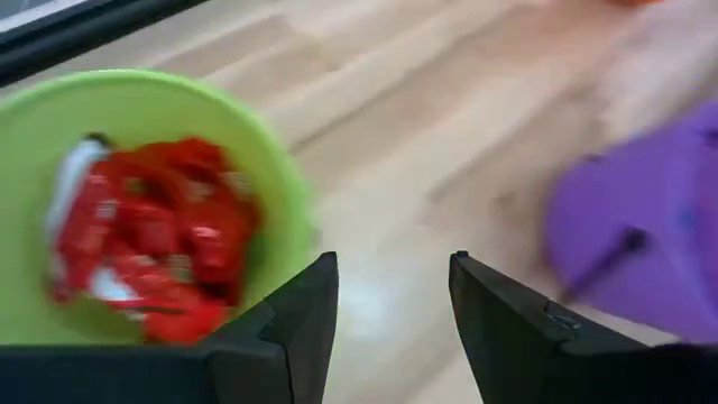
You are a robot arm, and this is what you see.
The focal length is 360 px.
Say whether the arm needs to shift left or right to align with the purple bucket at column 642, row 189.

Right

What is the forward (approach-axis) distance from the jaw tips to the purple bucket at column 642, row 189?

12.8 centimeters

